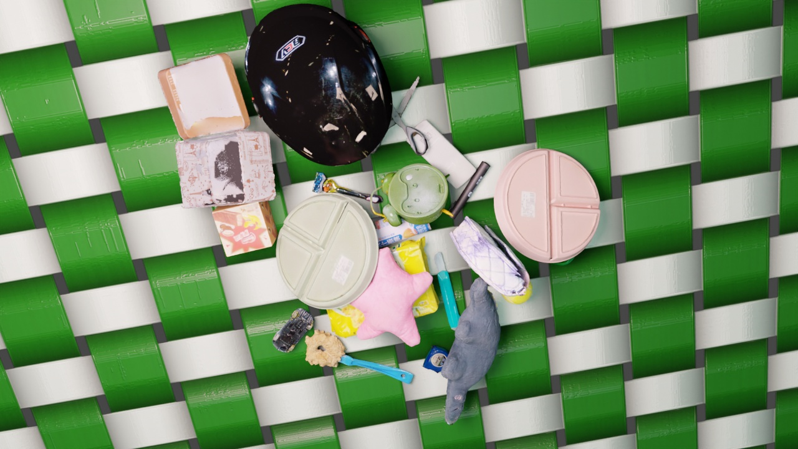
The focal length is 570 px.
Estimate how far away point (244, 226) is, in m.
1.089
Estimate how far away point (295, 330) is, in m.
1.202
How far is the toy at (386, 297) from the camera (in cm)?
111.4
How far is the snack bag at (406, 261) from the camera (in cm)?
118.2
